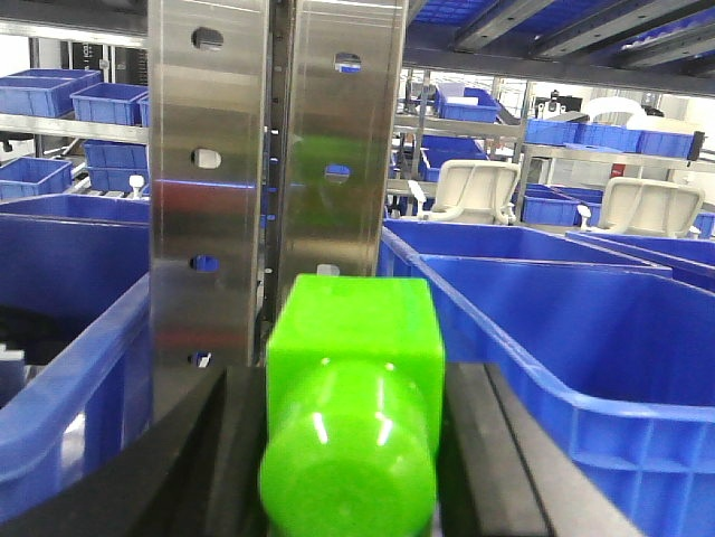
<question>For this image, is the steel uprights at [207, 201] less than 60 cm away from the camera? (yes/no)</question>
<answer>Yes.</answer>
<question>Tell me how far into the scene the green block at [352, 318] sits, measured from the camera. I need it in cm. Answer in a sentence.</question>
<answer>The green block at [352, 318] lies at roughly 10.7 cm from the camera.</answer>
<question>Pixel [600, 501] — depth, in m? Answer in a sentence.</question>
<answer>Pixel [600, 501] is at a depth of 0.074 m.</answer>
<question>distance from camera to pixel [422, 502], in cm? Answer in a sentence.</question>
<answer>In this image, the depth of pixel [422, 502] is roughly 8.9 cm.</answer>
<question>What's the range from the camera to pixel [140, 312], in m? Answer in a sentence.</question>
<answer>The z-distance from the camera to pixel [140, 312] is 0.301 m.</answer>
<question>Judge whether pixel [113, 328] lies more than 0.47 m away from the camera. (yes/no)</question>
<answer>No.</answer>
